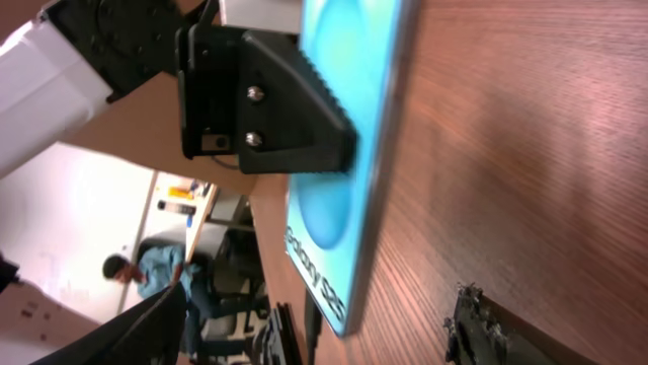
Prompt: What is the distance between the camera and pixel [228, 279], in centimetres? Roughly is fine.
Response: I'd estimate 247 centimetres.

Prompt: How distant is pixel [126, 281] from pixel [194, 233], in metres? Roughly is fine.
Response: About 0.96 metres apart.

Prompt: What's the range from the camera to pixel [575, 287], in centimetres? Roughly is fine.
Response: Somewhere near 19 centimetres.

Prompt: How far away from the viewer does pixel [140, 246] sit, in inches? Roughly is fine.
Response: Roughly 102 inches.

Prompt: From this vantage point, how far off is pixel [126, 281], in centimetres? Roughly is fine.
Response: 262 centimetres.

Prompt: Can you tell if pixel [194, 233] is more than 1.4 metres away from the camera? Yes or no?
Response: Yes.

